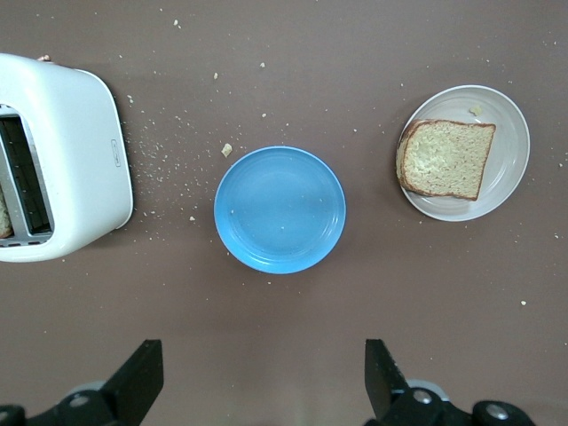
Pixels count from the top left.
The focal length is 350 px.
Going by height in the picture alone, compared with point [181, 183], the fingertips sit lower.
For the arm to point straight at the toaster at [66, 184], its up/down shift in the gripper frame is 79 mm up.
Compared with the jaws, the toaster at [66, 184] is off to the left.
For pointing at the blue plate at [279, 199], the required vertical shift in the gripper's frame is up.
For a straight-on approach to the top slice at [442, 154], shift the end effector 231 mm right and 122 mm up.
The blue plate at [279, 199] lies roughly 377 mm from the fingertips.
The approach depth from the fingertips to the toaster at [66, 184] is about 212 mm.
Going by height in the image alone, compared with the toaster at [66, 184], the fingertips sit lower.
